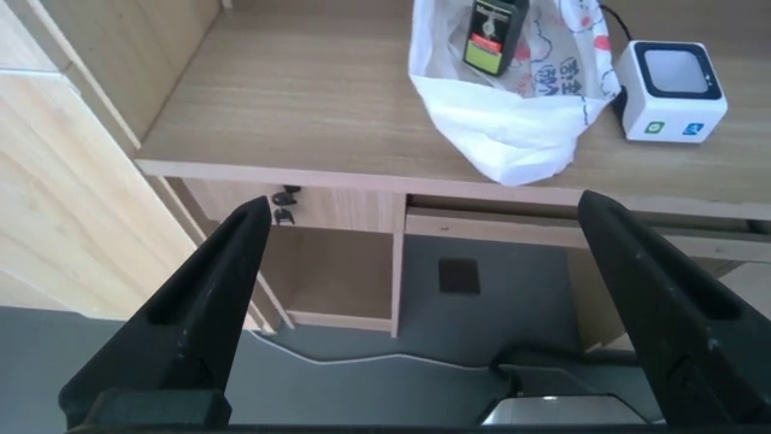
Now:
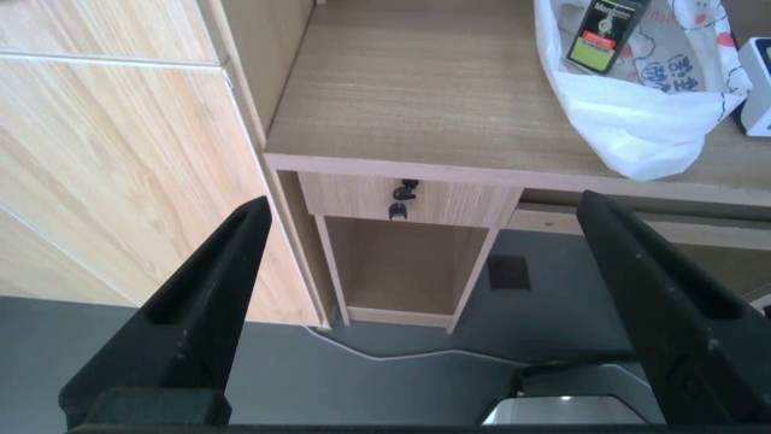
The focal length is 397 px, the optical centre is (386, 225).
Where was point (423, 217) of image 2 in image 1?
[317, 222]
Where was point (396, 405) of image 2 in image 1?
[336, 410]
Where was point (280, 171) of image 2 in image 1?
[167, 177]
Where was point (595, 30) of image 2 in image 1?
[481, 33]
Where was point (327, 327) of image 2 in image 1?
[270, 331]
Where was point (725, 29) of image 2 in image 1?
[603, 32]
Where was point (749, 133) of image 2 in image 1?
[629, 137]
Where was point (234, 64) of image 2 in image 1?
[80, 70]
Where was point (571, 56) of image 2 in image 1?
[466, 58]
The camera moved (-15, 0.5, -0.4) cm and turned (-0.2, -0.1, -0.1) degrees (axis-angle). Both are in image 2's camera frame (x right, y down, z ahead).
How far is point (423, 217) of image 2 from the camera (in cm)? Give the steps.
In image 1: (317, 222)
Lens distortion: small
With the camera's turn undone = (317, 222) rotated by (0.2, 0.1, 0.1) degrees = (318, 220)
Parallax in x = 318 − 423 = -105 px
Pixels from centre = 318 − 386 = -68 px
Depth = (focal length × move right − pixels from centre × move ahead) / parallax = (397 × (-15) − (-68) × (-0.4)) / (-105) = (-5955 − 27.2) / (-105) = -5982.2 / (-105) = 57.0 cm
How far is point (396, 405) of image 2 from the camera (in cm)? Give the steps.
In image 1: (336, 410)
Lens distortion: small
With the camera's turn undone = (336, 410) rotated by (0.2, 0.1, 0.1) degrees = (336, 408)
Parallax in x = 336 − 396 = -60 px
Pixels from centre = 336 − 386 = -50 px
Depth = (focal length × move right − pixels from centre × move ahead) / parallax = (397 × (-15) − (-50) × (-0.4)) / (-60) = (-5955 − 20) / (-60) = -5975 / (-60) = 99.6 cm
